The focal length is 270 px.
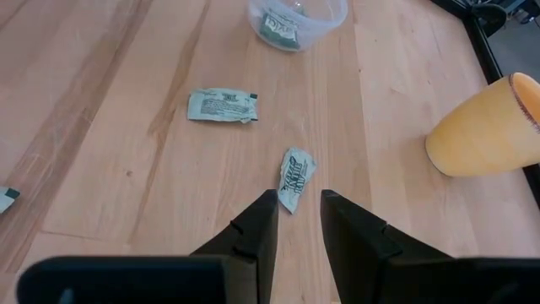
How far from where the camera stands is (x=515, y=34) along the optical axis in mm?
4039

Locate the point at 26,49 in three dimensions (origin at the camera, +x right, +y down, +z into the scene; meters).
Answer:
(-0.166, -0.070, 0.181)

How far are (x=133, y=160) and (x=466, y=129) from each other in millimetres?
304

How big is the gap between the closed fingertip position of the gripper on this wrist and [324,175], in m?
0.139

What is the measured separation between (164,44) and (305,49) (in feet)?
0.488

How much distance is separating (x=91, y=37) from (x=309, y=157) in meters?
0.197

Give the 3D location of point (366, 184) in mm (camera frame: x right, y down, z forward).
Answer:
(90, 29, 260)

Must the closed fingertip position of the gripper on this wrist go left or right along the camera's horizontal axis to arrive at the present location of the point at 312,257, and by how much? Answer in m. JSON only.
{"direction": "right", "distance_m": 0.020}

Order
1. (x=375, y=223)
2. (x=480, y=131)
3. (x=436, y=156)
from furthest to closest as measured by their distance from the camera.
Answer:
(x=436, y=156)
(x=480, y=131)
(x=375, y=223)

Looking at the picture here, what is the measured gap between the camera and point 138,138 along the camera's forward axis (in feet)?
0.617

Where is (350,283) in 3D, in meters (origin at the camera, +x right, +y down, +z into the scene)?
(0.022, 0.036, 0.075)

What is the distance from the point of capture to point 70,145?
16.8 centimetres

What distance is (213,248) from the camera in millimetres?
61

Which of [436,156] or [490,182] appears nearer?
[436,156]

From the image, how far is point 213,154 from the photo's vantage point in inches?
8.14

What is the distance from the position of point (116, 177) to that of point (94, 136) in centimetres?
3.2

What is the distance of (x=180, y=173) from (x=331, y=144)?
0.467 ft

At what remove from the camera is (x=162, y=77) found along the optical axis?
216 mm

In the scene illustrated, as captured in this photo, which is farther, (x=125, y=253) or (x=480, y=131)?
(x=480, y=131)

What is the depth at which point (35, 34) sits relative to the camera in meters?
0.188

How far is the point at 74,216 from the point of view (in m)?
0.154

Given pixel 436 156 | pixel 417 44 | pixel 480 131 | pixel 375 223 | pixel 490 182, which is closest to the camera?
pixel 375 223

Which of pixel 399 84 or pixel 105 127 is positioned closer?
pixel 105 127

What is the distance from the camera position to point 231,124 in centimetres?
22.4

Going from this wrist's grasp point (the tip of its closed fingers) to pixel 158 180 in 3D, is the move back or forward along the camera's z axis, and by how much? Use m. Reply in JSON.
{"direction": "forward", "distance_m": 0.072}

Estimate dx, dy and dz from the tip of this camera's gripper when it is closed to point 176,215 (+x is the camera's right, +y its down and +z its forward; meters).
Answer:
(-0.073, 0.022, 0.068)

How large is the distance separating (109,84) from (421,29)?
50.2cm
